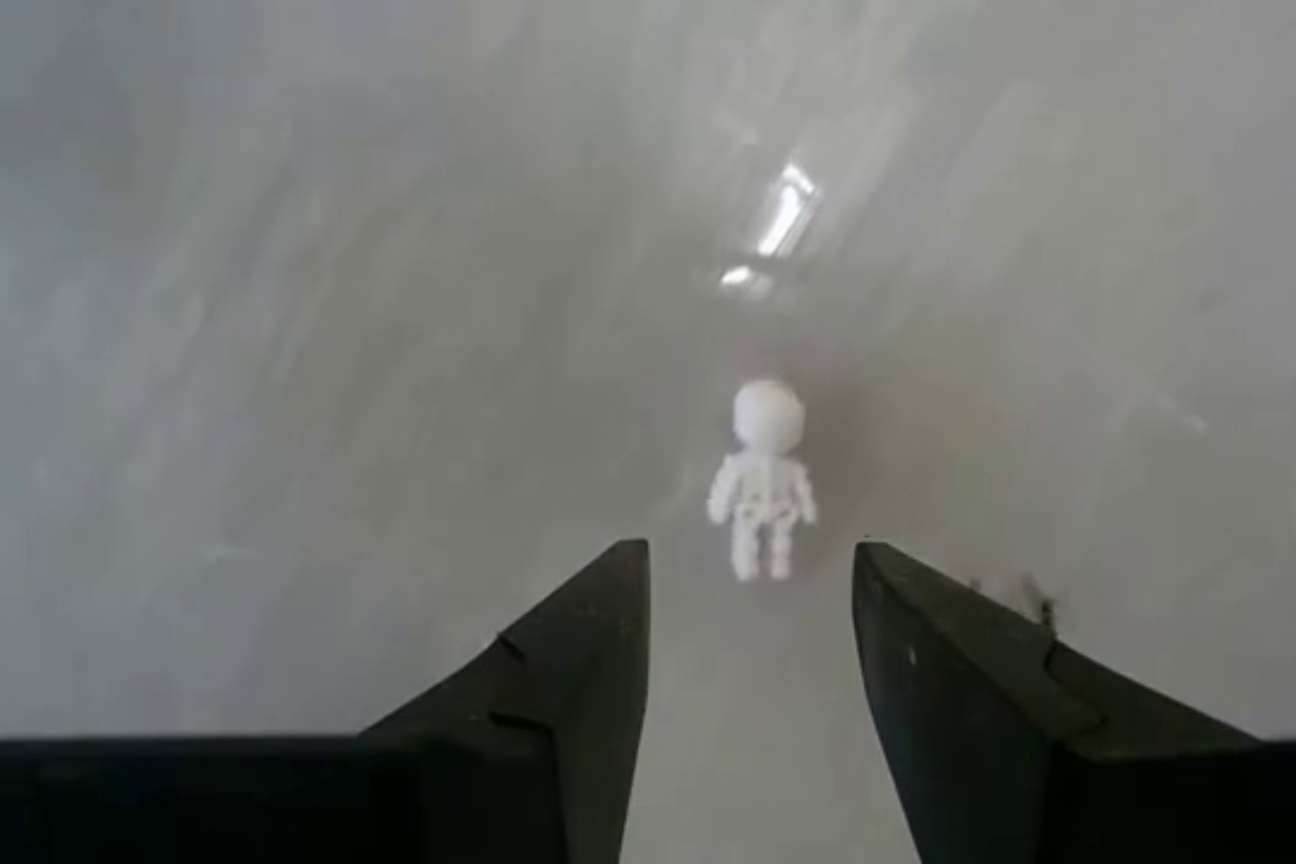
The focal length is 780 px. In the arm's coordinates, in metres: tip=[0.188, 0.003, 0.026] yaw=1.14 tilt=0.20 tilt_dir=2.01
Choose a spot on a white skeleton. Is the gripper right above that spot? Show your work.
White skeleton: at (759, 495)
Spot straight below the gripper: (715, 507)
Error right in the picture ≈ 0.008 m
Error up in the picture ≈ 0.002 m
Picture right, in the arm's axes = (cos(yaw), sin(yaw)) = (cos(1.14), sin(1.14)) = (0.418, 0.909)
Picture up, in the arm's axes = (-sin(yaw), cos(yaw)) = (-0.909, 0.418)
Move = error right · picture right + error up · picture up = 0.008 · (0.418, 0.909) + 0.002 · (-0.909, 0.418) = (0.002, 0.008) m
New position = tip + move = (0.188, 0.003) + (0.002, 0.008) = (0.190, 0.011) m
Length of the move = √(0.002² + 0.008²) = 0.008 m
Lined up (within 0.02 m)? 0.008 < 0.02, so yes
